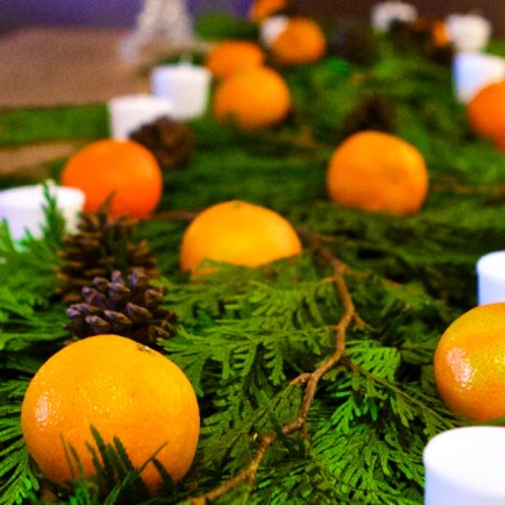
A string stretched from pixel (355, 191) to pixel (399, 188) would measure 2.2 centimeters.
Along the camera's viewing axis, the pine cone at (121, 309) is 70.7 centimeters out.
The pine cone at (121, 309) and the whole orange fruit at (110, 410) are 7.3 centimeters apart.
The estimated depth of pixel (399, 188) from the camera is 89.4 centimeters.
The picture puts pixel (51, 272) at a depth of 79.1 centimeters.
From the lens, the whole orange fruit at (110, 410) is about 63.8 centimeters away.
